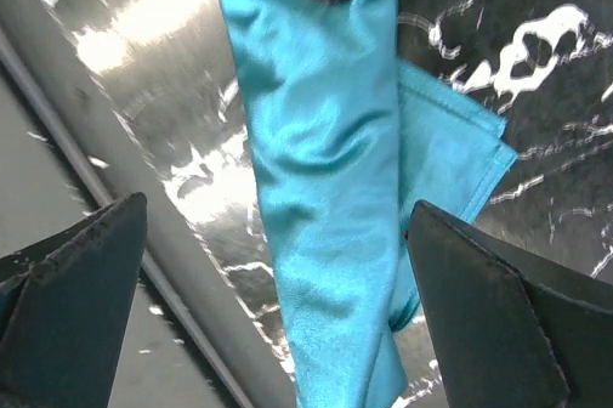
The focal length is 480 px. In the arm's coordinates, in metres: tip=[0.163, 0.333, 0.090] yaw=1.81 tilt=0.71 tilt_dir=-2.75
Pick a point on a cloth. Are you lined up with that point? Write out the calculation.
Cloth: at (359, 136)
Spot straight below the gripper: (286, 179)
Offset right in the image ≈ 0.028 m
Offset up in the image ≈ 0.017 m
Image right, in the arm's axes = (cos(yaw), sin(yaw)) = (cos(1.81), sin(1.81)) = (-0.237, 0.972)
Image up, in the arm's axes = (-sin(yaw), cos(yaw)) = (-0.972, -0.237)
Move = offset right · image right + offset up · image up = 0.028 · (-0.237, 0.972) + 0.017 · (-0.972, -0.237) = (-0.023, 0.023) m
Target = tip + move = (0.163, 0.333) + (-0.023, 0.023) = (0.140, 0.356) m
Distance to move = √((-0.023)² + 0.023²) = 0.033 m
Lined up (within 0.02 m)? 0.033 ≥ 0.02, so no
